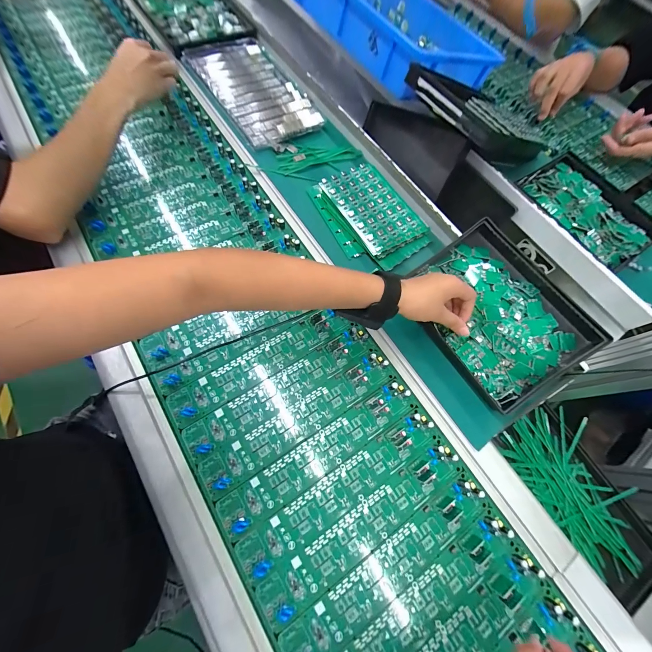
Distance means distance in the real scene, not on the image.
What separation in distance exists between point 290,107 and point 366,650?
0.82 meters

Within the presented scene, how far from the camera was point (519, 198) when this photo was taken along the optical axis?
49.1 centimetres

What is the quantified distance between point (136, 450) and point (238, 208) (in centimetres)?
37.9

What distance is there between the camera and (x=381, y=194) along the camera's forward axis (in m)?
0.48

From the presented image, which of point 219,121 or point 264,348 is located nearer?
point 264,348

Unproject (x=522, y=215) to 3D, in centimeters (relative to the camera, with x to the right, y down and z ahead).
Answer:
(34.9, -19.6, 49.7)

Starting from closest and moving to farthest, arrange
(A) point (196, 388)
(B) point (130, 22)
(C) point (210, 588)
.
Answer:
(C) point (210, 588)
(A) point (196, 388)
(B) point (130, 22)

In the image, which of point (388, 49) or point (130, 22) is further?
point (130, 22)

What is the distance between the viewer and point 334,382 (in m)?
0.39

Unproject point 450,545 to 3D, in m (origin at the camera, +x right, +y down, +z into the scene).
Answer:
(0.148, 0.261, 0.333)

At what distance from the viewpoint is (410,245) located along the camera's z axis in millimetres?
466

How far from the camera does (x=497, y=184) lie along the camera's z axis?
50.2 cm

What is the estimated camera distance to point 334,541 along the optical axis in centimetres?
32.6

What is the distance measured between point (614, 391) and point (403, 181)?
0.44 meters

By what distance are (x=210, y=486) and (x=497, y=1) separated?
3.728 feet

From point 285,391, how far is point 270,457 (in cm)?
8.3

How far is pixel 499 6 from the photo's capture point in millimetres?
664

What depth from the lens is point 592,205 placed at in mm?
508

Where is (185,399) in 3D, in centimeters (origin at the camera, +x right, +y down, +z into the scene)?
(-18.4, 9.5, 36.6)

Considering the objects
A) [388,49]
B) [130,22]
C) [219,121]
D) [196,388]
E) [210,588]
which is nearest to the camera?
[210,588]

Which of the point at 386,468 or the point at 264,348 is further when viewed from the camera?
the point at 264,348

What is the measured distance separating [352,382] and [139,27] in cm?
96.8

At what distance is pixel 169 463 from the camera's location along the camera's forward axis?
0.34 m
